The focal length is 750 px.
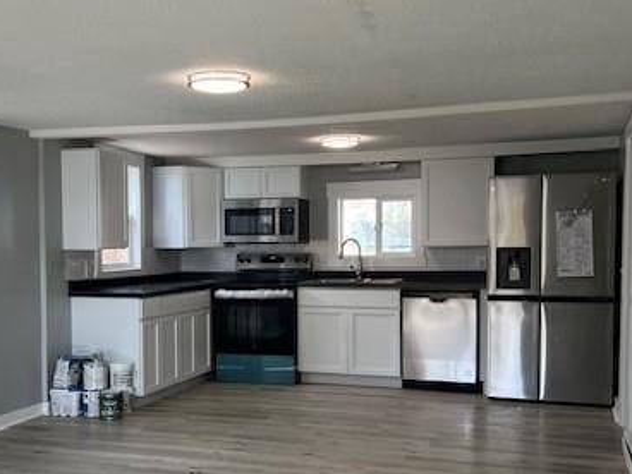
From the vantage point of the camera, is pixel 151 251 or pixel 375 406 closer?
pixel 375 406

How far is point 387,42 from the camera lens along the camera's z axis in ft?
10.6

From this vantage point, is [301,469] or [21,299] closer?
[301,469]

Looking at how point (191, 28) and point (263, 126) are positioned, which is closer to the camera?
point (191, 28)

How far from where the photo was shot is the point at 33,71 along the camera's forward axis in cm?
353

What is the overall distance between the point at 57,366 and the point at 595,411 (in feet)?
13.6

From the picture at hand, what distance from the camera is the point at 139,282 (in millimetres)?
6900

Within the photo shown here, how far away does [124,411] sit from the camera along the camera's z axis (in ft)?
18.1

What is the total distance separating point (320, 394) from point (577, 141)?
303 cm

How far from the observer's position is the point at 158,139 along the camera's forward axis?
5.91 metres

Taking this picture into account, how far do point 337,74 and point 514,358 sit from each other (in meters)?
3.27

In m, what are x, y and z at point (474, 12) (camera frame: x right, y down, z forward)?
(0.57, -0.81, 2.87)

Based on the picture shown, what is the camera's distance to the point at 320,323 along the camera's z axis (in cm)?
690

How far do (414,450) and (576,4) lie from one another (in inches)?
112

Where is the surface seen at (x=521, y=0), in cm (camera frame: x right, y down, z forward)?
(71, -82, 276)

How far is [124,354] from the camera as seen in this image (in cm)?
564

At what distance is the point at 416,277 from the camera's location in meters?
7.28

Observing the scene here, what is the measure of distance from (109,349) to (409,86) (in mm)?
3103

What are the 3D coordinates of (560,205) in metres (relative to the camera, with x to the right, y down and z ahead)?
(1.87, -0.23, 6.04)

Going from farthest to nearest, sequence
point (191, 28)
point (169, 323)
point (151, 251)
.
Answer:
point (151, 251)
point (169, 323)
point (191, 28)

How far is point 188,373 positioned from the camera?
6.42 metres

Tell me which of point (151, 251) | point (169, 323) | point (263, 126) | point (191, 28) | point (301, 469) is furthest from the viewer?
point (151, 251)

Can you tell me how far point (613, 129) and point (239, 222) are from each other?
336 cm
